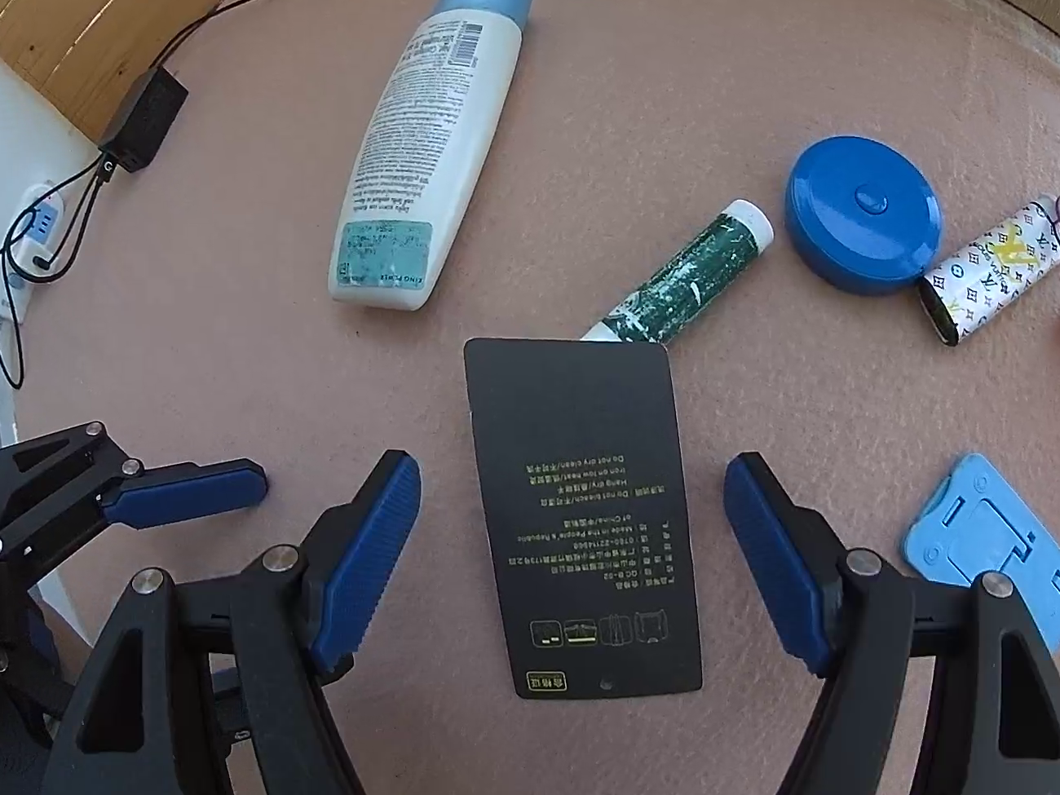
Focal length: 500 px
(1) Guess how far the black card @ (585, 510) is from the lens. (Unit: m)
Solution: around 0.115 metres
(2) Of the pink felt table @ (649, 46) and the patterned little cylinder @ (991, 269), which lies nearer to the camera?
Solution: the patterned little cylinder
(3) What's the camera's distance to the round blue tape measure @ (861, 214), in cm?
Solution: around 12.2 centimetres
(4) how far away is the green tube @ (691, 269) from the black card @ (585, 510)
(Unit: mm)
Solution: around 65 millimetres
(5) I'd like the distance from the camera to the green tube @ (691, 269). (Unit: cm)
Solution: around 12.4 centimetres
